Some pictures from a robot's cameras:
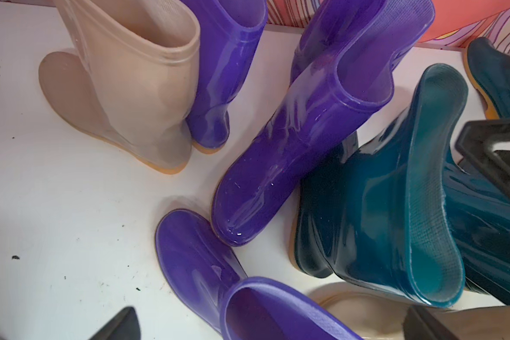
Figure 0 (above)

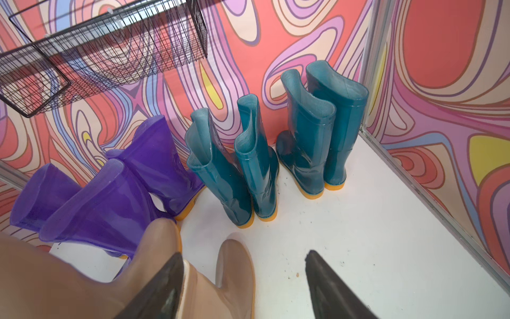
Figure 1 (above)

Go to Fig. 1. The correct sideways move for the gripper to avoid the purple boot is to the right.
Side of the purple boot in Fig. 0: right.
